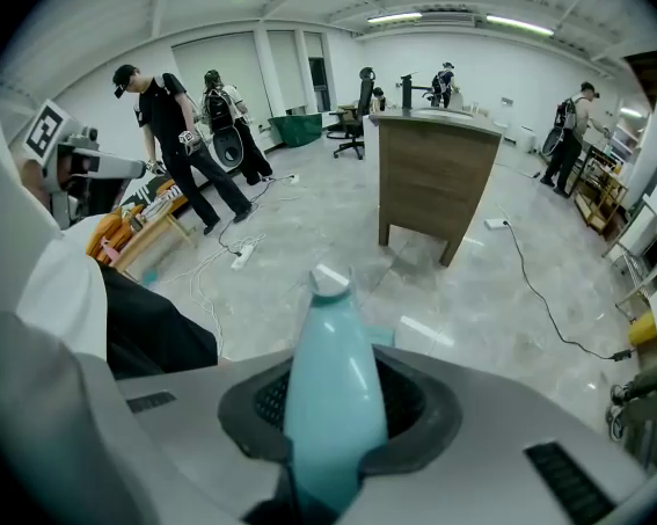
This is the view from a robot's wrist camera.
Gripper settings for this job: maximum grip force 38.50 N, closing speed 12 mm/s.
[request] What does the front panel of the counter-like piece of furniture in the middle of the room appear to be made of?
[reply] Wood or wood-effect board
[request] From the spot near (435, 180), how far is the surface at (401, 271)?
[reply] roughly 525 mm
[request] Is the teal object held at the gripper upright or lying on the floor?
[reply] The teal object appears to be upright in the gripper.
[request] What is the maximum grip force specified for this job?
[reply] 38.50 N
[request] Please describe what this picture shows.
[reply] A wide-angle view from a gripper holding a teal object shows a bright white room with a shiny floor, furniture, trailing cables and several people in dark clothing, some wearing backpacks.
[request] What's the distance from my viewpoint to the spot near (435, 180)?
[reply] roughly 606 mm
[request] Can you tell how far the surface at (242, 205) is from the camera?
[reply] roughly 1628 mm
